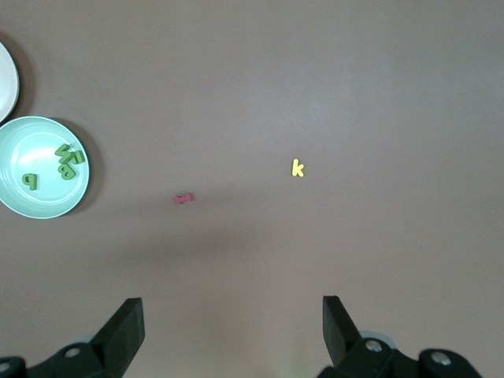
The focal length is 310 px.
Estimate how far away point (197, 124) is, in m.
0.595
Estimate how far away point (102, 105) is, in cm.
59.0
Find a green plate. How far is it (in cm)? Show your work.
Pixel: (30, 139)
Opposite edges: (44, 118), (44, 218)
Size in pixels = 218 - 118 = 100 px
Real size ≈ 19.4 cm
Depth = focal length × real size / size in pixels = 310 × 19.4 / 100 = 60.1 cm
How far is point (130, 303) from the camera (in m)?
0.139
